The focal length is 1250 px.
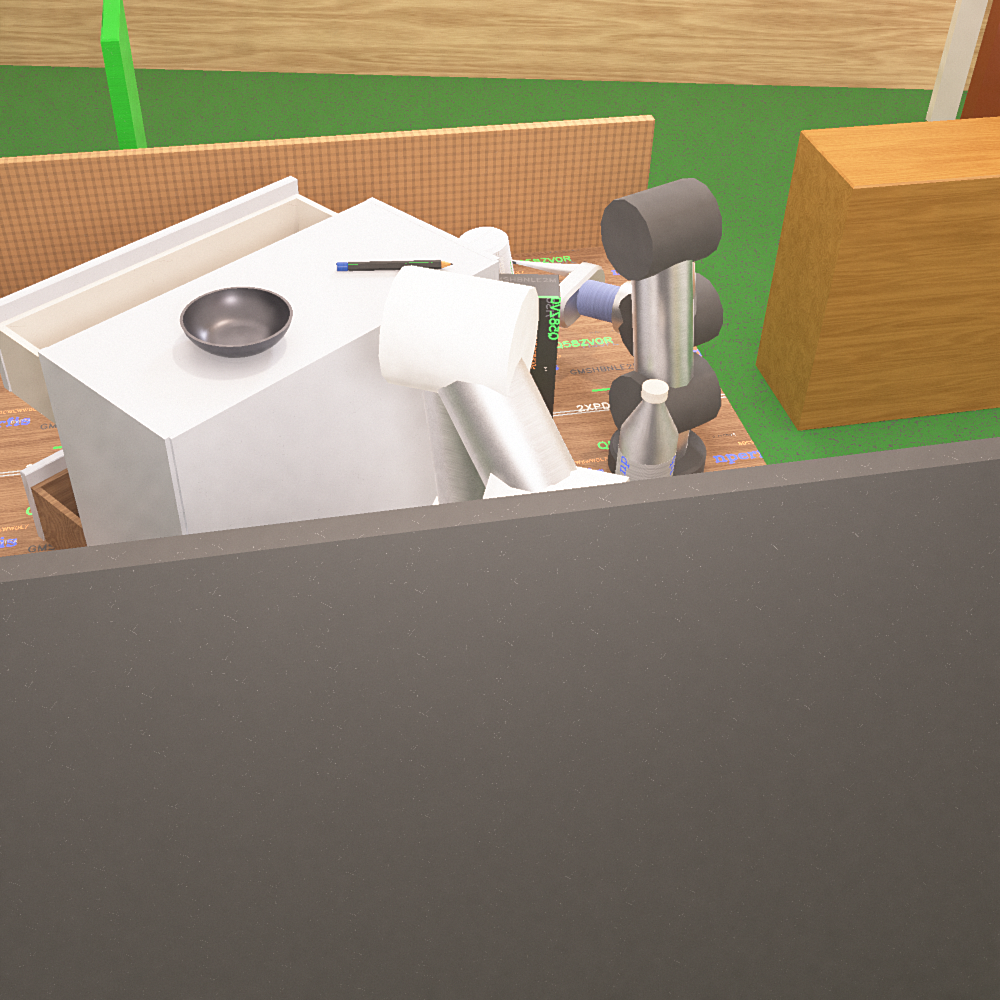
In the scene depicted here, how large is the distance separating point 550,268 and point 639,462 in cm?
48.2

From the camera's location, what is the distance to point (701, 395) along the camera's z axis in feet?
5.15

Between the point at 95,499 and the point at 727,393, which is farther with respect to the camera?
the point at 727,393

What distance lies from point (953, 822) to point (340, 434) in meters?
0.69

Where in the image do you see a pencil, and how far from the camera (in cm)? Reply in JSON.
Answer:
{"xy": [390, 265], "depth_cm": 134.0}

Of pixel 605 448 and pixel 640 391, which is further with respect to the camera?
pixel 605 448

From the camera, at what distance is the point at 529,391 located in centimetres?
104.4

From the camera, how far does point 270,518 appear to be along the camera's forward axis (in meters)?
1.27

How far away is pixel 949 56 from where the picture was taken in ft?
13.59

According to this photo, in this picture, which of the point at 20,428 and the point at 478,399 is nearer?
the point at 478,399

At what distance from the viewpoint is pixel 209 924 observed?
2.926 ft

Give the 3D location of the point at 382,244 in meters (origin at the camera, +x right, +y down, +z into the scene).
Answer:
(-0.131, -0.284, 1.388)

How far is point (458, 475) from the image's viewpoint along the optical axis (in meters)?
1.17

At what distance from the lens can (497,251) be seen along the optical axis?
1801mm

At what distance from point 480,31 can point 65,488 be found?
3350mm

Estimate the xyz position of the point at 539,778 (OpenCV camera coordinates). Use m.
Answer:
(0.027, 0.192, 0.863)

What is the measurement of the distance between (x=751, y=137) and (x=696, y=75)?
46.6cm

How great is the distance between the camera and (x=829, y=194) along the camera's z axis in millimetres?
2643
